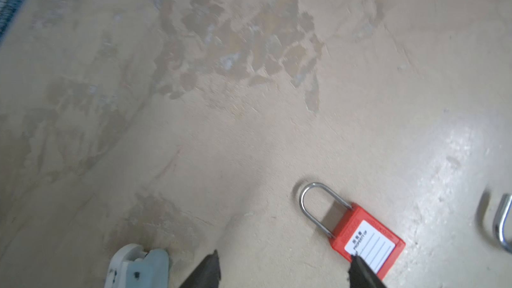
* **the red padlock near (360, 236) - width:** 38 mm
* **range to the red padlock near (360, 236):** 168 mm
